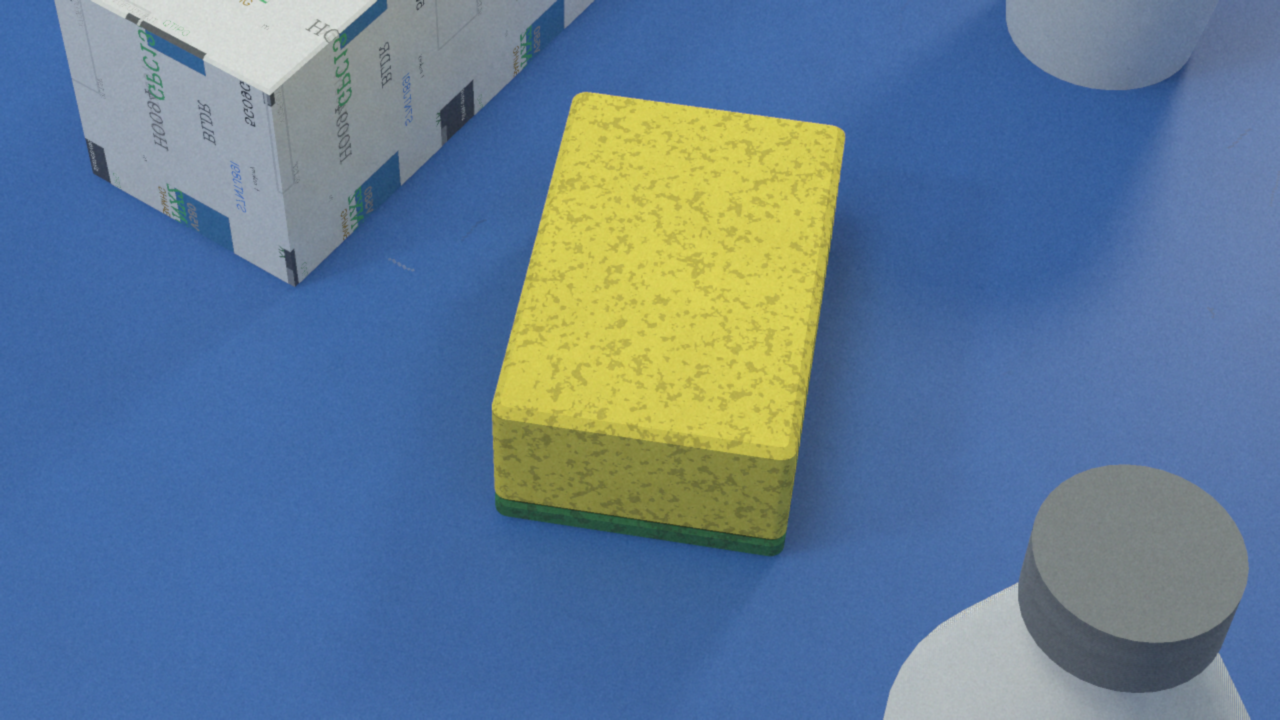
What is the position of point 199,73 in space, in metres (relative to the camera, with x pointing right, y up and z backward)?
(-0.104, 0.067, -0.547)

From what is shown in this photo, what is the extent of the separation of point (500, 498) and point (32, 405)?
0.118m

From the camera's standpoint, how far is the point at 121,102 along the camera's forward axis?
577 mm

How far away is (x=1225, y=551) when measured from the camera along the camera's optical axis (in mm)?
323

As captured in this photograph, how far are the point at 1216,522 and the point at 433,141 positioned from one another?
32.8cm

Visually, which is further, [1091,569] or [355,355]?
[355,355]

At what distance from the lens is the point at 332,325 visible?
1.905ft

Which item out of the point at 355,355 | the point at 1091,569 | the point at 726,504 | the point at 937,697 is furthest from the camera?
the point at 355,355

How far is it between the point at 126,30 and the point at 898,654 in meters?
0.233

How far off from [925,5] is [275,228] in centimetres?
20.4

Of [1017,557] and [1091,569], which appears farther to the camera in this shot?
[1017,557]

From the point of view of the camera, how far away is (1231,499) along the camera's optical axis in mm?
554

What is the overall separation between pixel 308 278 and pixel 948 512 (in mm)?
172

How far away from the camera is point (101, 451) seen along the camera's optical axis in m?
0.554

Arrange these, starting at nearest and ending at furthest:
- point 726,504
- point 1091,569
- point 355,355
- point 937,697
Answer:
point 1091,569
point 937,697
point 726,504
point 355,355

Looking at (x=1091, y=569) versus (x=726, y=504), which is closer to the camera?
(x=1091, y=569)

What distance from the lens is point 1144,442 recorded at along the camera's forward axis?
0.564 m

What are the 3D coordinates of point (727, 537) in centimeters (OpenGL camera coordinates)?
(2.0, -4.1, -53.6)

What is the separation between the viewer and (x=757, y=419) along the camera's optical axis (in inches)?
20.26

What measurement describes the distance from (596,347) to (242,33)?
11.3cm

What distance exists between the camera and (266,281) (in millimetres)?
589

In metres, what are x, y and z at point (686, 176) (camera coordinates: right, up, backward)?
(0.011, 0.044, -0.561)

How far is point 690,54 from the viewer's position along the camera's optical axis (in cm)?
64.6
